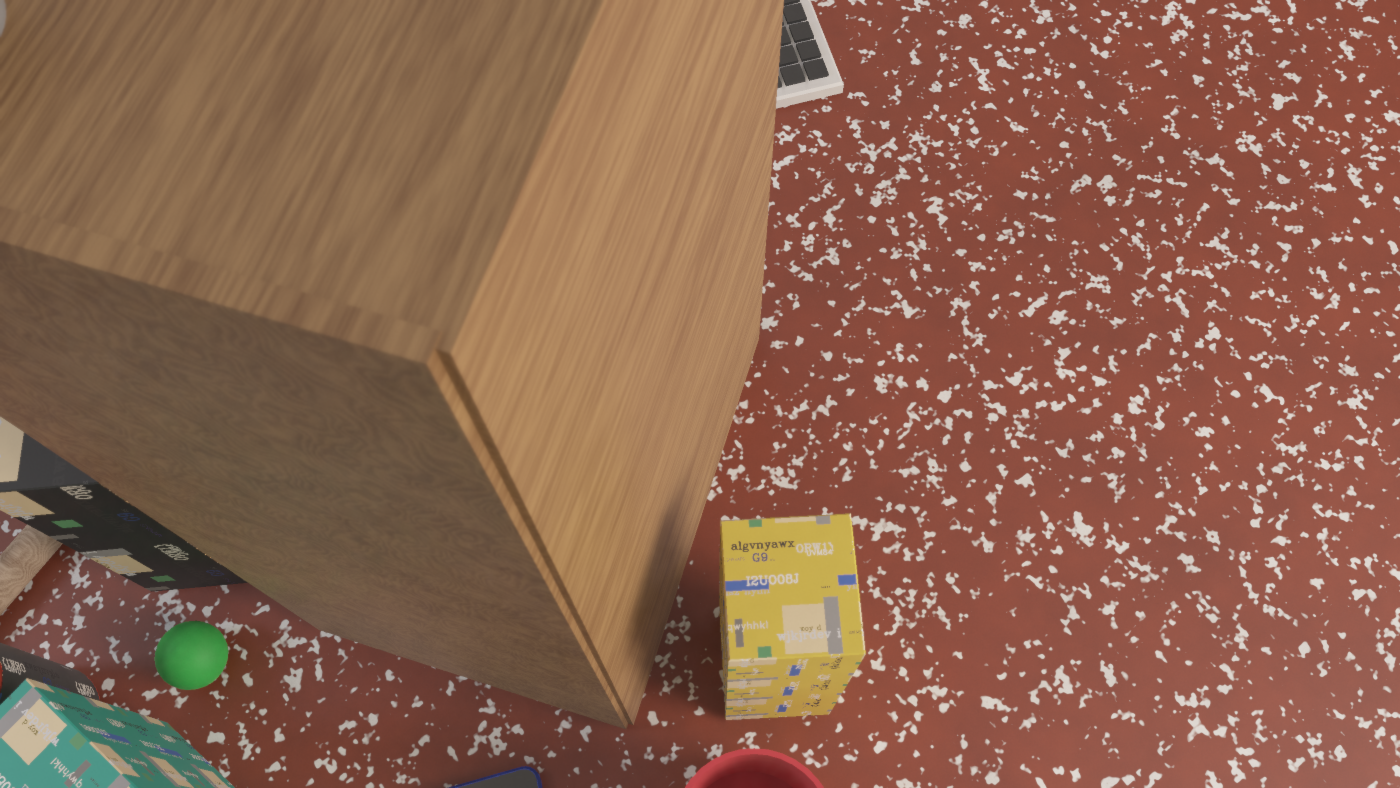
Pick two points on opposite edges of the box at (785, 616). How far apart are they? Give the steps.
Real size ≈ 6.8 cm
Opposite edges: (720, 620), (860, 612)
Size in pixels = √((860 − 720)² + (620 − 612)²) = 140 px
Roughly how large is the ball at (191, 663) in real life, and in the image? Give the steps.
Real size ≈ 4.1 cm
Opposite edges: (191, 621), (191, 689)
Size in pixels = 689 − 621 = 68 px
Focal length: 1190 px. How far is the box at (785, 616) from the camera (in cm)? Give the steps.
Depth = focal length × real size / size in pixels = 1190 × 6.8 / 140 = 57.8 cm
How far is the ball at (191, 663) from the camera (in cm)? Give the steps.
Depth = focal length × real size / size in pixels = 1190 × 4.1 / 68 = 71.8 cm
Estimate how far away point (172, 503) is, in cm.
49.2
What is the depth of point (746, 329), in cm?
75.9
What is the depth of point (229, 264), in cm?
24.7
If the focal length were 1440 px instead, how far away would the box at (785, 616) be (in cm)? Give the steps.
Depth = focal length × real size / size in pixels = 1440 × 6.8 / 140 = 69.9 cm
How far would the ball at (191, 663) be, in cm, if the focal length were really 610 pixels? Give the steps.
Depth = focal length × real size / size in pixels = 610 × 4.1 / 68 = 36.8 cm
